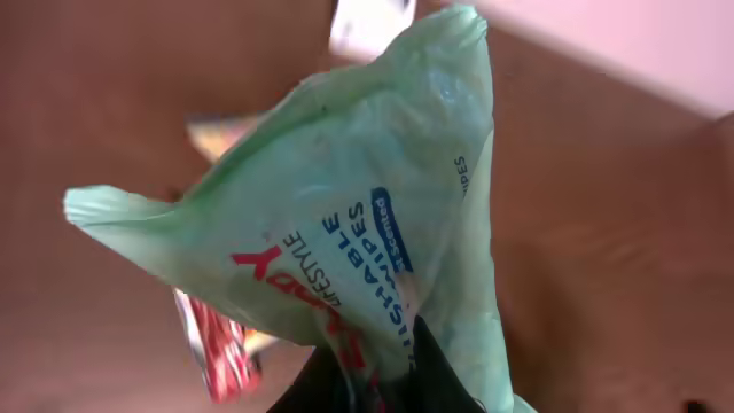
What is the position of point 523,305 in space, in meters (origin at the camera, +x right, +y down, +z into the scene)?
(0.189, 0.121, 0.457)

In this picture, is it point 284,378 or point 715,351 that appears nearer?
point 284,378

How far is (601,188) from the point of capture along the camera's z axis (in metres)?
0.559

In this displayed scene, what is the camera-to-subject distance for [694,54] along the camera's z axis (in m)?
0.585

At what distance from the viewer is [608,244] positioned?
0.536 m

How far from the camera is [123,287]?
0.309 meters

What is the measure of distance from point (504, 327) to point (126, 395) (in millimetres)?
381

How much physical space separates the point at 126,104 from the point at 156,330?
0.207m

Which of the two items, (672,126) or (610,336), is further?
(672,126)

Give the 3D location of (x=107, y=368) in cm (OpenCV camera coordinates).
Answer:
(-20.8, 12.8, 29.2)

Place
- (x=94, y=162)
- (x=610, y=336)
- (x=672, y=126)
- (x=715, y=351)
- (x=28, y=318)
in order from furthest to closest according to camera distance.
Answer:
(x=672, y=126) → (x=715, y=351) → (x=610, y=336) → (x=94, y=162) → (x=28, y=318)

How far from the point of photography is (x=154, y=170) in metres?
0.338

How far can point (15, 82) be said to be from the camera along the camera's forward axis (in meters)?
0.315

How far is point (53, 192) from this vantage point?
0.306 m

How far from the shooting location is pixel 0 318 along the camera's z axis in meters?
0.276

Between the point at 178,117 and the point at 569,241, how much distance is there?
1.647 feet

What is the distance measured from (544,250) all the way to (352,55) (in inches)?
13.69
